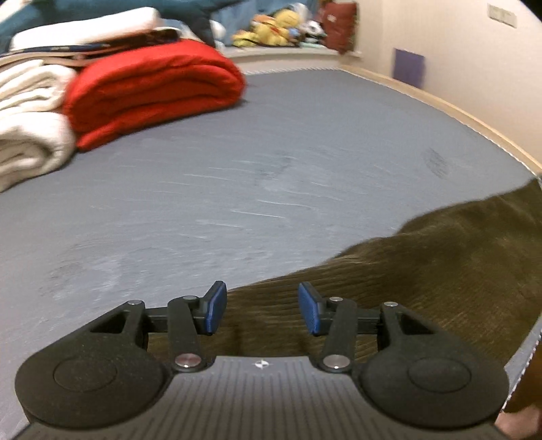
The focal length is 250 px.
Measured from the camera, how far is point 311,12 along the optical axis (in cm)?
131.1

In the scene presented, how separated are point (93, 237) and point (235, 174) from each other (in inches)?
11.36

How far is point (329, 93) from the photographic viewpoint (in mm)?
888

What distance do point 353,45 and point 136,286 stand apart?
5.567ft

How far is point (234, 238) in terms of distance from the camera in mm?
358

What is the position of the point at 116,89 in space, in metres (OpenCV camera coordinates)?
(-0.403, -0.377, 0.534)

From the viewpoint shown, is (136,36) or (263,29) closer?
(136,36)

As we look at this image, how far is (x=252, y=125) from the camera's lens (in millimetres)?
644

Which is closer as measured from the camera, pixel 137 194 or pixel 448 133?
pixel 137 194

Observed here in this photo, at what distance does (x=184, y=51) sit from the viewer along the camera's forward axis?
58.7cm

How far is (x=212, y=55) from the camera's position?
2.061 feet

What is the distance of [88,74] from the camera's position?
1.665 ft

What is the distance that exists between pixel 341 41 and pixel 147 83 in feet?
4.03

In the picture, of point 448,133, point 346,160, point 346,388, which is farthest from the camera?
point 448,133

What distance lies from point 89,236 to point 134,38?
2.068 ft

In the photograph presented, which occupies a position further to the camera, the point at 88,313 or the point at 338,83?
the point at 338,83

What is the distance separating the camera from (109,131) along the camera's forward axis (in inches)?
24.45

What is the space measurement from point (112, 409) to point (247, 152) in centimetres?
53.9

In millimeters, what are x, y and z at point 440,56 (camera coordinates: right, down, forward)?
(1016, -976, 924)

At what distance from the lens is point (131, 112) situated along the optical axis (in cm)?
62.8

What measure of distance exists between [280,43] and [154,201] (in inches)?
52.18

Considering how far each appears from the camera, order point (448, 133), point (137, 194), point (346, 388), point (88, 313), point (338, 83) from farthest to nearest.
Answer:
point (338, 83) > point (448, 133) > point (137, 194) > point (88, 313) > point (346, 388)

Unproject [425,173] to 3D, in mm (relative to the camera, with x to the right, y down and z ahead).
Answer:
(366, -119, 479)
